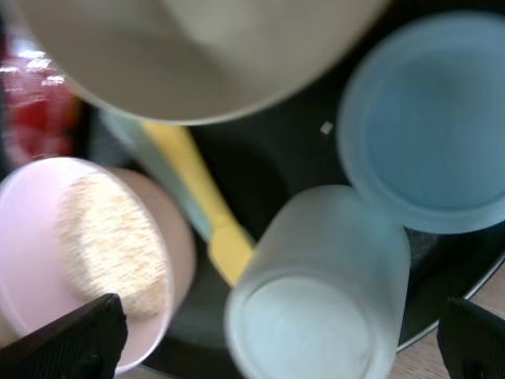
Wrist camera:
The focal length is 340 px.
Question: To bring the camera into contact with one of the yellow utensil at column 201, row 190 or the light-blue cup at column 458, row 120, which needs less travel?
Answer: the light-blue cup

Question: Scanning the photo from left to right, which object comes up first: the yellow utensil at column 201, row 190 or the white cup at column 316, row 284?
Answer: the yellow utensil

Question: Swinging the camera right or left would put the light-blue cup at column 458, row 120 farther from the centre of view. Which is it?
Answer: left

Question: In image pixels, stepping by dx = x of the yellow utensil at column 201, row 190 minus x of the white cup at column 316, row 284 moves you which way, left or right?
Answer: left

